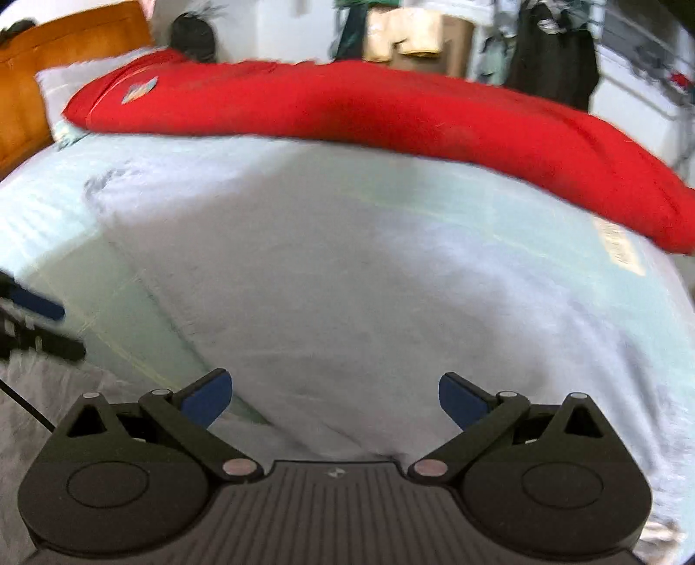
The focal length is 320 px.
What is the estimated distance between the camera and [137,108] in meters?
0.59

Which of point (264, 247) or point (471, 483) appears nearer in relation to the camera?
point (471, 483)

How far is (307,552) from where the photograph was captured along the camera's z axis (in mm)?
37

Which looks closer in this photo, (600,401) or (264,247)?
(600,401)

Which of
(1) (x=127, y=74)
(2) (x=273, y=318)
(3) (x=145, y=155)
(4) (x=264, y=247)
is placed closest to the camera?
(2) (x=273, y=318)

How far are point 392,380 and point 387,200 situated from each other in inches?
9.39

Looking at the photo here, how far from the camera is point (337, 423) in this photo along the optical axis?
190mm

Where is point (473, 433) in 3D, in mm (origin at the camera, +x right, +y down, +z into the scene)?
(31, 33, 72)

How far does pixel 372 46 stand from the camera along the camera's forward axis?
114.6cm

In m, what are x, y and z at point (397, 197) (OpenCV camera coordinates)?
(0.060, -0.126, 0.379)

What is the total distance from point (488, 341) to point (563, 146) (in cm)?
42.3

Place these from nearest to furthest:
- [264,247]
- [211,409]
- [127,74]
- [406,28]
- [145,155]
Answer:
[211,409] < [264,247] < [145,155] < [127,74] < [406,28]

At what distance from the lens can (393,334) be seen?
0.24 m

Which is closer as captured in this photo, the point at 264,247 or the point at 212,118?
the point at 264,247

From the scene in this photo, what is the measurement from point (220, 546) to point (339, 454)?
0.15 meters

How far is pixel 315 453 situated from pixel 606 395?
0.813 feet

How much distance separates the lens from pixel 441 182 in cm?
42.1

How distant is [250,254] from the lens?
29.3 centimetres

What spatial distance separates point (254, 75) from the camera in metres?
0.58

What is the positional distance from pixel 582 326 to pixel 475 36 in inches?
60.99

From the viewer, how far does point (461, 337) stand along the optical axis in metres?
0.24

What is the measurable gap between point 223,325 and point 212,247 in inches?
4.00

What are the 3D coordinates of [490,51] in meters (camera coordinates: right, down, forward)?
(0.659, -1.160, 1.061)
